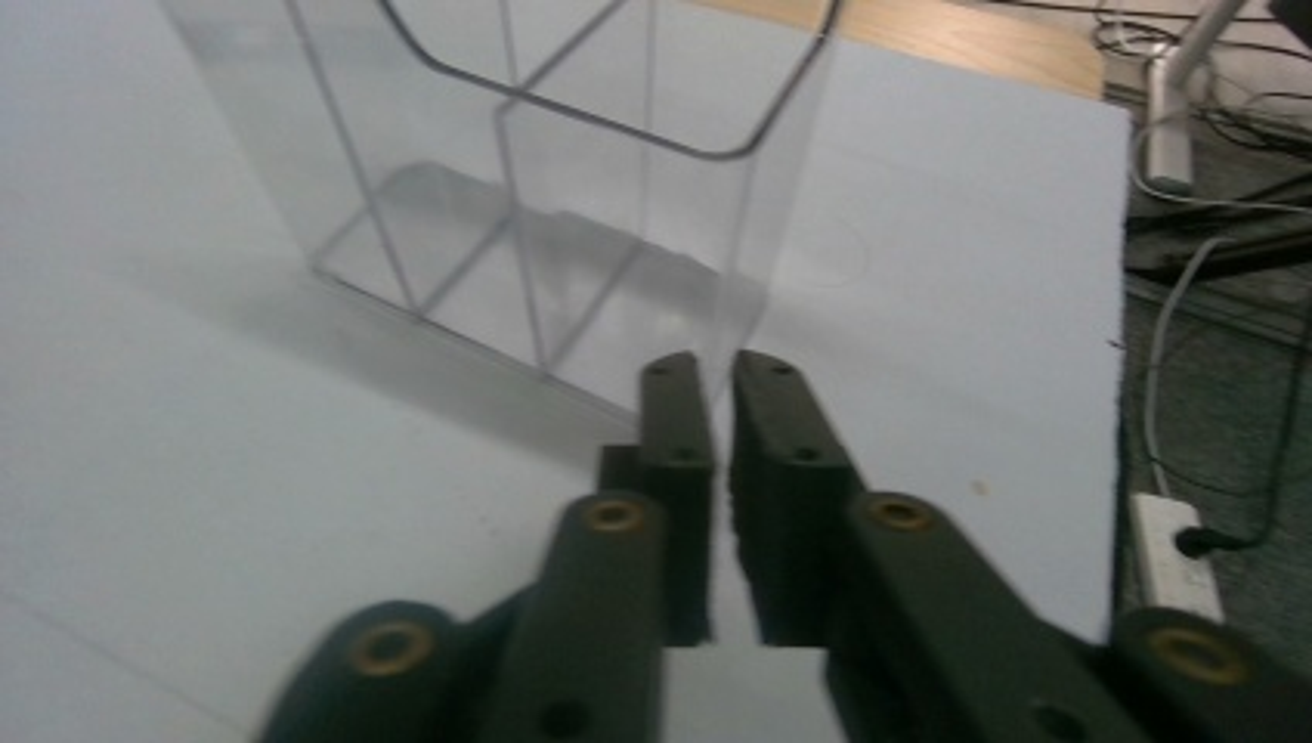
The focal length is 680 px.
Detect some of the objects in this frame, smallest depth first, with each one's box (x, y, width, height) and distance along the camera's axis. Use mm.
1. white power strip: [1129, 492, 96, 130]; 794 mm
2. black cable: [1176, 300, 136, 257]; 812 mm
3. white cable: [1142, 238, 90, 260]; 975 mm
4. black cable: [1198, 108, 114, 53]; 1301 mm
5. black cable: [1089, 22, 90, 37]; 1482 mm

